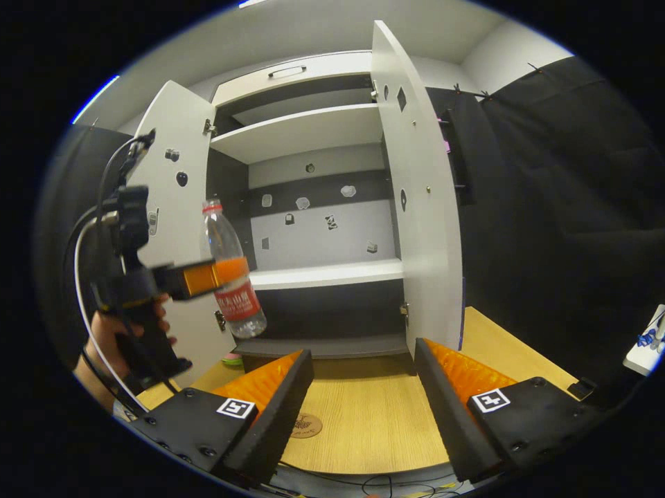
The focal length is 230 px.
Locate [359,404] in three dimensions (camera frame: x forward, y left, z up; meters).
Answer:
(0.462, -0.058, -0.481)

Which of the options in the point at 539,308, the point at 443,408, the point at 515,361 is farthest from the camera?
the point at 539,308

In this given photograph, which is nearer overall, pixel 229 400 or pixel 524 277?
pixel 229 400

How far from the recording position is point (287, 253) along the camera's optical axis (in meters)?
0.819

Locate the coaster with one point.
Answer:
[307,424]

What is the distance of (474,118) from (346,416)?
158.1cm

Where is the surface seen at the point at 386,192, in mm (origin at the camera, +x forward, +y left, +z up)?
(756, -191, 231)

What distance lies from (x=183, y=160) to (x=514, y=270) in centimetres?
142.8

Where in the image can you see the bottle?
[238,303]

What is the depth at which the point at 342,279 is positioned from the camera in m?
0.476

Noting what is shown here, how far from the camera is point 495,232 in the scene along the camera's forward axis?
0.881m

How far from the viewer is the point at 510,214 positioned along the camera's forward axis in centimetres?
84.5

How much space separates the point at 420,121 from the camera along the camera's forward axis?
0.677ft

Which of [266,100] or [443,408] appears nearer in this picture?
[443,408]

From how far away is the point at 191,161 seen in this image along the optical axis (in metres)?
0.443

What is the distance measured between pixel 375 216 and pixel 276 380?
2.391 feet

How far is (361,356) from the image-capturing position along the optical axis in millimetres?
542

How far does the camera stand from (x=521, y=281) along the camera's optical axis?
83.7cm

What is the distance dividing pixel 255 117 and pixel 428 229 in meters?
0.759
